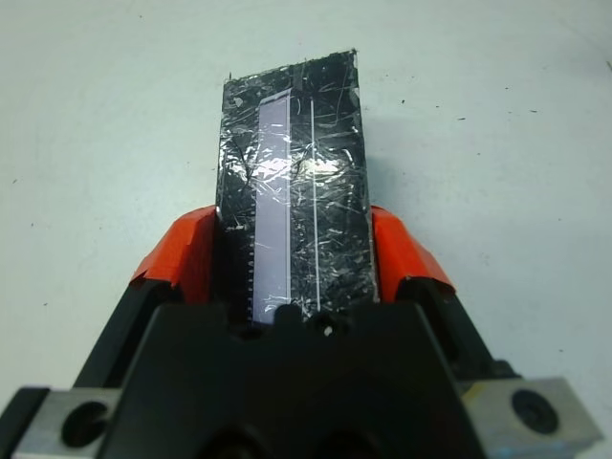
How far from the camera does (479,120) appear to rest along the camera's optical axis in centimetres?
15.9

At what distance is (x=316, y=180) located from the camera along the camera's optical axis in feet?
0.37

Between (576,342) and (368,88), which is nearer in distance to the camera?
(576,342)

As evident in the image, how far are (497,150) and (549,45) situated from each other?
0.10 m

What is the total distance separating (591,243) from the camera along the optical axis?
0.413ft

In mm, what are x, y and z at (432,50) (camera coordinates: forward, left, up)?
(184, -93, 123)

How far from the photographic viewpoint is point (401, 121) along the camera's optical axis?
0.16 metres

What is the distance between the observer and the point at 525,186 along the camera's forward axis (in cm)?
14.0

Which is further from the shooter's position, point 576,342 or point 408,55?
point 408,55

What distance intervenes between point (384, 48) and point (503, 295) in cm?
16.6

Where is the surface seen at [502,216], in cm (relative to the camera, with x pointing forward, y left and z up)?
(13.6, -10.2, 1.1)

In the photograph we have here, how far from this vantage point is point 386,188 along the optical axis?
0.15 m

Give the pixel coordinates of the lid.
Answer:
(292, 183)

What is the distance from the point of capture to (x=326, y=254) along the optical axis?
4.07 inches

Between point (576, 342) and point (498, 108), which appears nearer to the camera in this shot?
point (576, 342)

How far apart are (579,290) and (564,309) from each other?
0.01 m

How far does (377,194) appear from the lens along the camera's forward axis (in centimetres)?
15.0

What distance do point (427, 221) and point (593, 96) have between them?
0.431 ft
